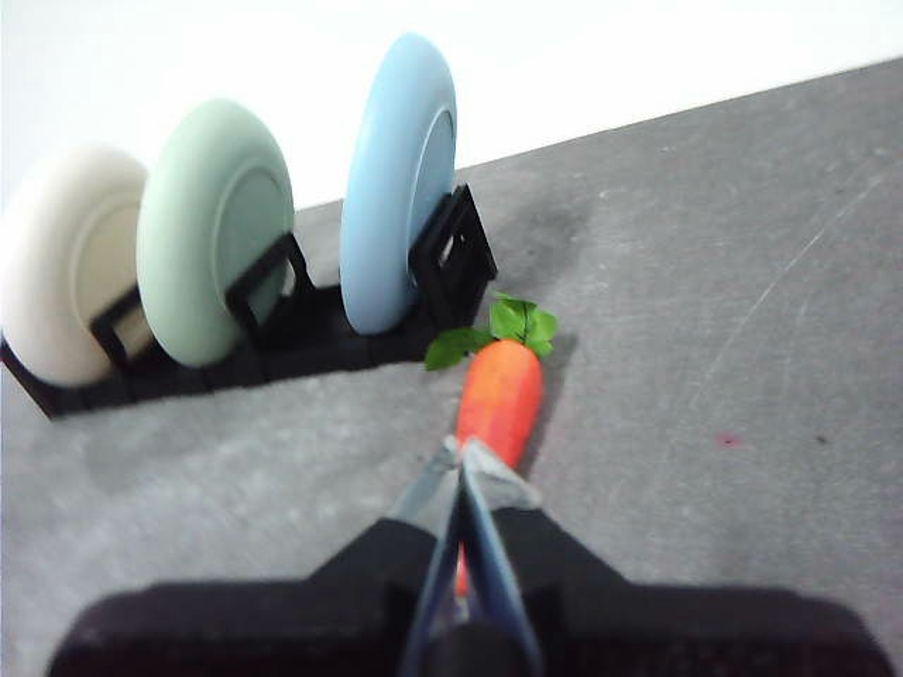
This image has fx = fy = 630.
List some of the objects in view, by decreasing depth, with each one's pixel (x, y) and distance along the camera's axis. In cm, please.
1. white plate: [69, 230], 46.4 cm
2. green plate: [217, 195], 41.5 cm
3. blue plate: [402, 165], 35.4 cm
4. orange toy carrot: [501, 395], 32.1 cm

